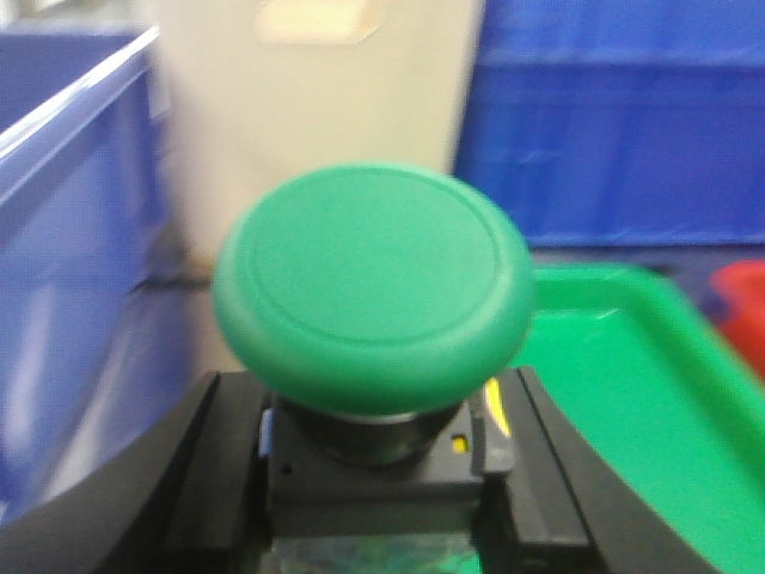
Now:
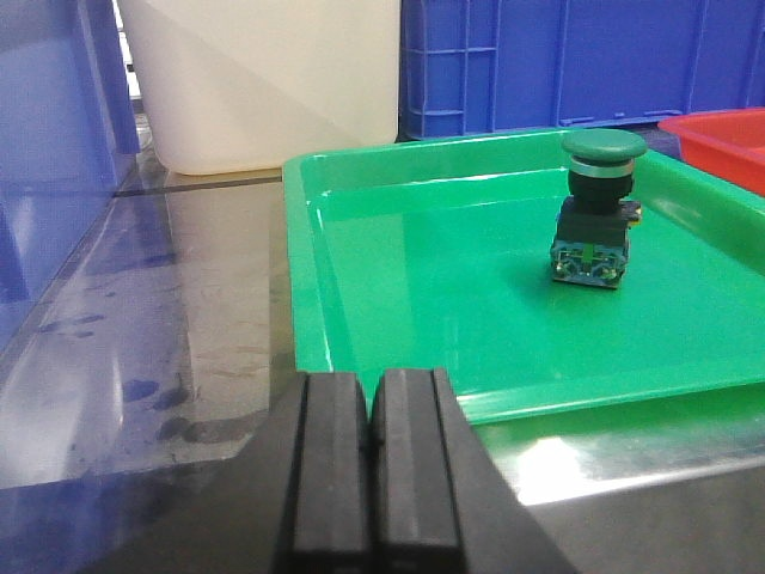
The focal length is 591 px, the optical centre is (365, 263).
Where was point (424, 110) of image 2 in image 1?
hidden
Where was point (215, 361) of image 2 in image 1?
out of view
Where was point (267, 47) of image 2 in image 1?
[312, 147]
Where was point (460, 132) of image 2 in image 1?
hidden
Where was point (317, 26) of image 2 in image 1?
[368, 131]
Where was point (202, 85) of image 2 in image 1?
[240, 179]
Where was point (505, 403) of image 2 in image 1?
out of view
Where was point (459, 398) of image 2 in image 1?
out of view
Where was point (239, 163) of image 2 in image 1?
hidden
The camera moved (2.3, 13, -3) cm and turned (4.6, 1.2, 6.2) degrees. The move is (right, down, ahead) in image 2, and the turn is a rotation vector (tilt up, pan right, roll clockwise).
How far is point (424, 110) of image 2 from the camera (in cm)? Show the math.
In image 1: hidden, so can't triangulate
Depth ≈ 56.2 cm
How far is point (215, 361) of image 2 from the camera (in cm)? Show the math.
In image 1: out of view, so can't triangulate
Depth ≈ 27.1 cm
